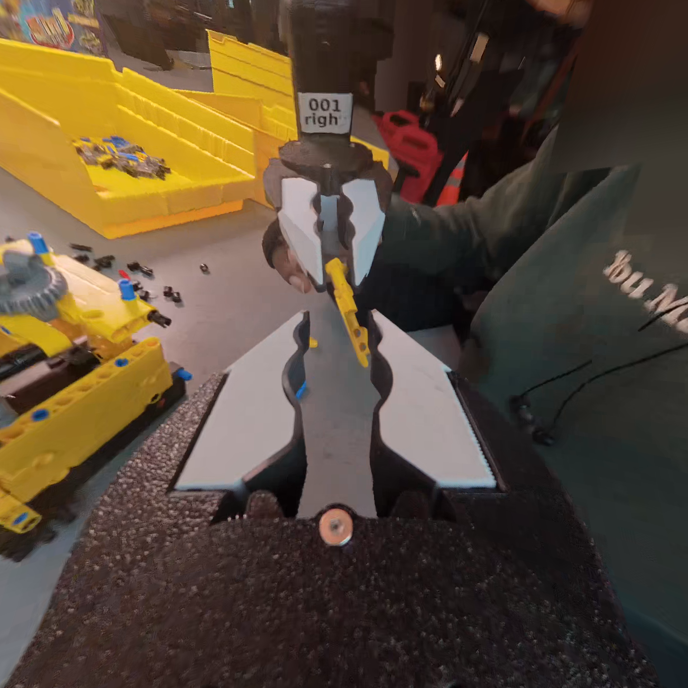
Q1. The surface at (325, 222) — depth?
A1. 23.3 cm.

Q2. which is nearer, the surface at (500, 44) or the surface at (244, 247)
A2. The surface at (244, 247).

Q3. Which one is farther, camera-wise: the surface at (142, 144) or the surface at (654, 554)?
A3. The surface at (142, 144).

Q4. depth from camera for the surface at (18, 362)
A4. 9.8 cm.

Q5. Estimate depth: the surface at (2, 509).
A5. 11.1 cm.

